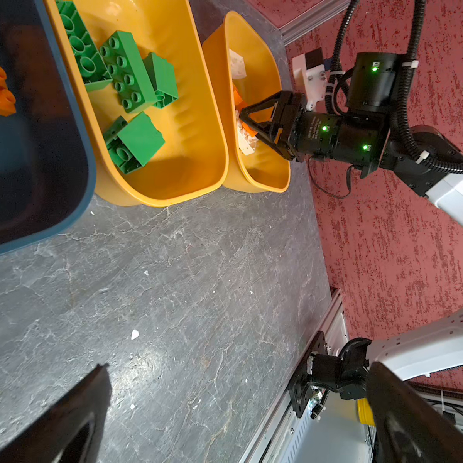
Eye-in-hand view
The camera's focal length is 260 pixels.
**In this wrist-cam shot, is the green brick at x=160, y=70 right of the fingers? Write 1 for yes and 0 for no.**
0

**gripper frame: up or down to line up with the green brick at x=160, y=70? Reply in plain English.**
For pointing at the green brick at x=160, y=70, the required vertical shift in the gripper frame is up.

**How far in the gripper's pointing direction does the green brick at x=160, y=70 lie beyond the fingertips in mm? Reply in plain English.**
Counting only the direction the gripper points, the green brick at x=160, y=70 is ahead of the jaw tips by 273 mm.

